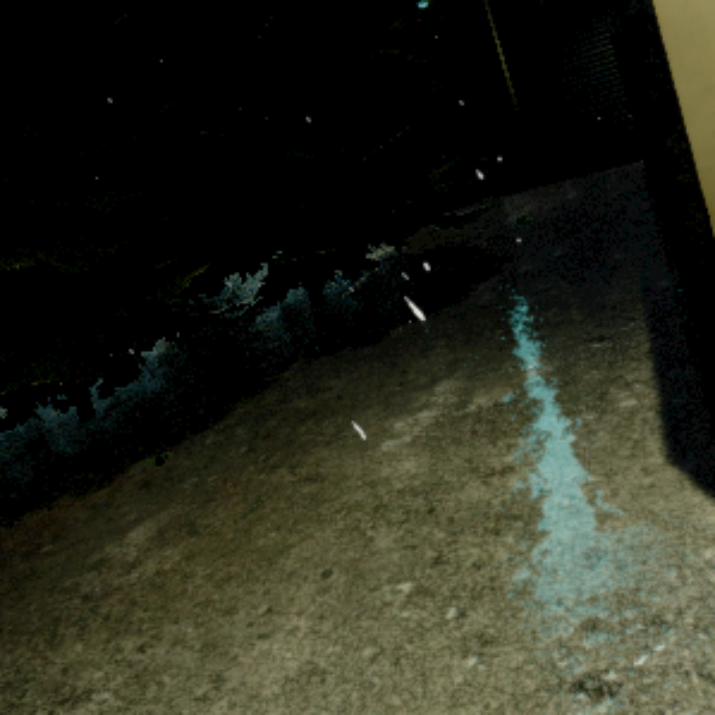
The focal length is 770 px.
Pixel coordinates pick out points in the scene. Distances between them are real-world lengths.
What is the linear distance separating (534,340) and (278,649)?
485 cm

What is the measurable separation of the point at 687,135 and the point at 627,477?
102 inches

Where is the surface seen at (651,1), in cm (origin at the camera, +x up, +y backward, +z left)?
(173, -366, -140)

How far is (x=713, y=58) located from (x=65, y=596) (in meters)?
5.77

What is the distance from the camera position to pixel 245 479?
290 inches

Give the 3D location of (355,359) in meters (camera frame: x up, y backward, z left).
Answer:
(0.03, -9.86, 0.09)

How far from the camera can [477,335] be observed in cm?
936

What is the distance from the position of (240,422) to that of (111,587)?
300 cm

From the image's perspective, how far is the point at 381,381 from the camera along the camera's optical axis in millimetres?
8829

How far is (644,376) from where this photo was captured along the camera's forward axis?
7.04 metres

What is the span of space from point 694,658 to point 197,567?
3445 mm

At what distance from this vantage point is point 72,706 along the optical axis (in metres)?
4.90

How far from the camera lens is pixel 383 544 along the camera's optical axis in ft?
18.6

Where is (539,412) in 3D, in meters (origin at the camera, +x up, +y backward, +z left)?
(-0.41, -6.95, -1.50)

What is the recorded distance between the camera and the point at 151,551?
257 inches

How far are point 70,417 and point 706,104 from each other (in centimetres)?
978

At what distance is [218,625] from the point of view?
5.29m

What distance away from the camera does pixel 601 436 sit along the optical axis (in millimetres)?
6263
